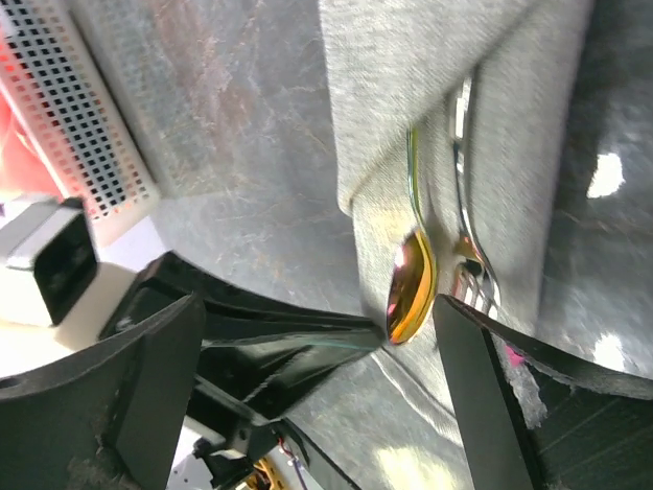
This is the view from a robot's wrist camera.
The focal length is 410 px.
1. What's the distance from my viewpoint to the spot at pixel <617, 83>?
10.0 centimeters.
2. What's the range from the camera to the spot at pixel <601, 313>?
13.2 centimeters.
3. In this picture, how far from the camera is the spot at pixel <503, 63>?
10.2 centimeters.
4. What's the depth of the spot at pixel <316, 56> in this frame?
18.1 centimeters.
5. Can you tell me which is farther away, the spot at pixel <49, 230> or the spot at pixel <529, 269>?
The spot at pixel <49, 230>.
